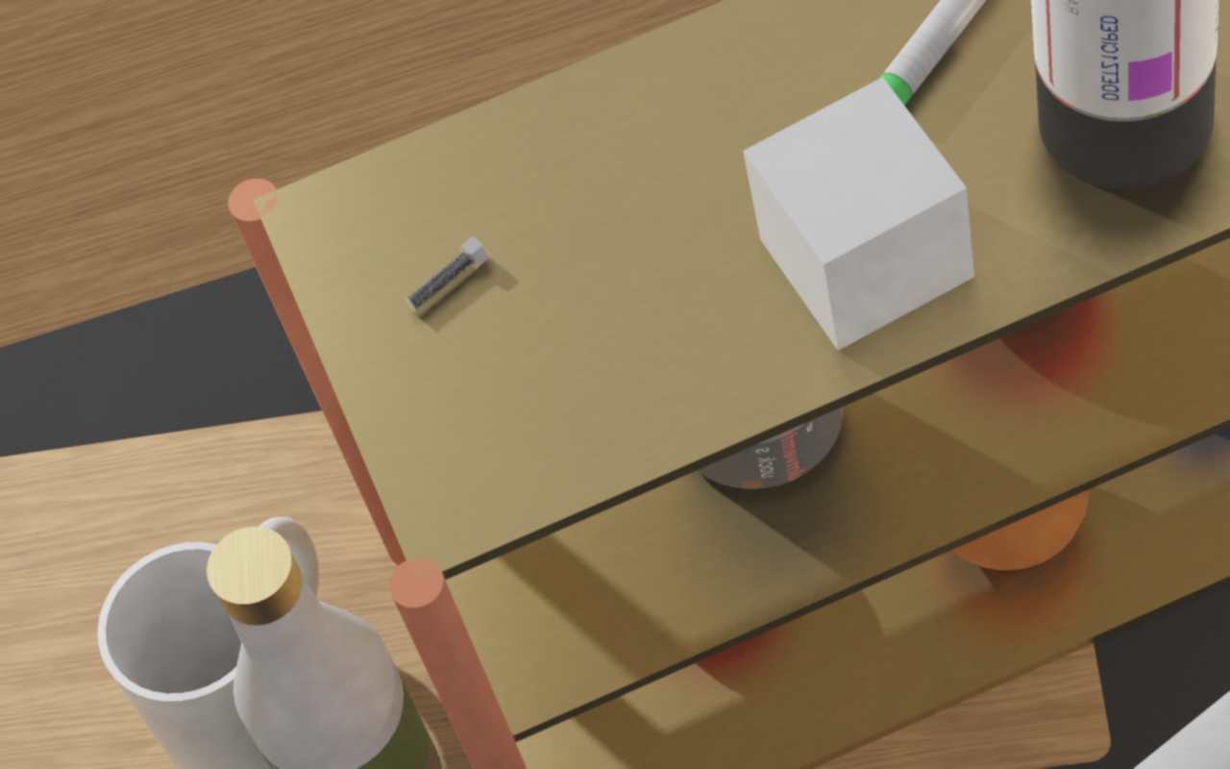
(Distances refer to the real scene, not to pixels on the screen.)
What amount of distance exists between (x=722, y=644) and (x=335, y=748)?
0.483 ft

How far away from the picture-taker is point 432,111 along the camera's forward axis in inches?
100.62

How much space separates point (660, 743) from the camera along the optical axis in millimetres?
1237

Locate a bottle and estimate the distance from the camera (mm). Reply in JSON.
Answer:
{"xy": [311, 668], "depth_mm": 1088}

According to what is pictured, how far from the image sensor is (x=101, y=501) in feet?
4.413

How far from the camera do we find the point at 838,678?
4.070 ft

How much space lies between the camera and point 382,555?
4.296 feet

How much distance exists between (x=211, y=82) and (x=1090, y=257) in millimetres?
1684

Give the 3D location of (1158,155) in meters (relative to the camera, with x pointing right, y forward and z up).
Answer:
(0.182, 1.013, 0.077)

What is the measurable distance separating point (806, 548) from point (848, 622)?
13.6cm

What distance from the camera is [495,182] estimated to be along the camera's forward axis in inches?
42.10

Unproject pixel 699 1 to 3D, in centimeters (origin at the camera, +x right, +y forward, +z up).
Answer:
(7.2, 257.3, 32.6)

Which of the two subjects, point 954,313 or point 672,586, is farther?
point 672,586

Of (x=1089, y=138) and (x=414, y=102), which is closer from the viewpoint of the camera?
(x=1089, y=138)

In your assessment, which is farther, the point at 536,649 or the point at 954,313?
the point at 536,649

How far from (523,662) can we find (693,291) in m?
0.170

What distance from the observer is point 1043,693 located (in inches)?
48.43

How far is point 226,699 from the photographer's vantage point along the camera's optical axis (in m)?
1.169
